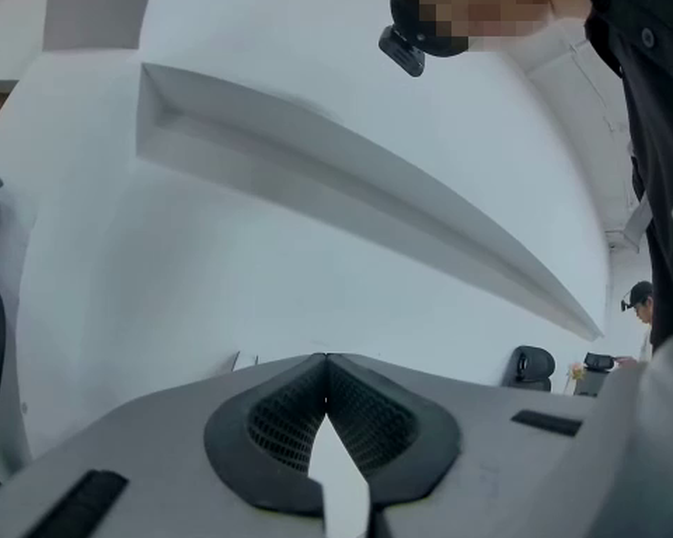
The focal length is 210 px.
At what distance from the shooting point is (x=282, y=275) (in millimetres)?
467

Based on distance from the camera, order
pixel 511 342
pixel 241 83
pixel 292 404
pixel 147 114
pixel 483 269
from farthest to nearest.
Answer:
pixel 511 342, pixel 483 269, pixel 147 114, pixel 241 83, pixel 292 404

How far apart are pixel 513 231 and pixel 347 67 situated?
0.659 m

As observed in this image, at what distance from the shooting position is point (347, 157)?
44.6 cm

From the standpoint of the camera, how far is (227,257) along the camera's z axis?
0.423 meters

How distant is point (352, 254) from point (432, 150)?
316 mm

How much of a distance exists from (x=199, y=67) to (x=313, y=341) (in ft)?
2.057

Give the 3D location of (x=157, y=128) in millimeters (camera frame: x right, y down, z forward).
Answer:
(-429, -333, 343)

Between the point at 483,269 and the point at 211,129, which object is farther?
the point at 483,269

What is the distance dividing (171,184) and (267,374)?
498mm

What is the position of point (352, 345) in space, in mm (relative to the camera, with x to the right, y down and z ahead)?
(42, 196, 530)

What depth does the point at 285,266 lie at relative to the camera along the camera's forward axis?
0.469 m

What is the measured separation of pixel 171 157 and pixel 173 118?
0.114m

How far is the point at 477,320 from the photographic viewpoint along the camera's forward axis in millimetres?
710

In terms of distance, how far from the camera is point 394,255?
573 mm

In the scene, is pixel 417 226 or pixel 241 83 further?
pixel 417 226

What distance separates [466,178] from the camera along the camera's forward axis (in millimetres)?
467

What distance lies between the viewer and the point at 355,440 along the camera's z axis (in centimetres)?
8.7

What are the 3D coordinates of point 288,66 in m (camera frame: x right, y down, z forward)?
(-0.091, -0.398, 0.302)

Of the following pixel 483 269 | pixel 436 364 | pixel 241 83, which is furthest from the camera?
pixel 483 269

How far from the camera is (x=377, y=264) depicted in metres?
0.554

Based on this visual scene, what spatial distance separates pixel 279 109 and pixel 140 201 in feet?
1.194

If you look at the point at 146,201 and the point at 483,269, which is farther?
the point at 483,269
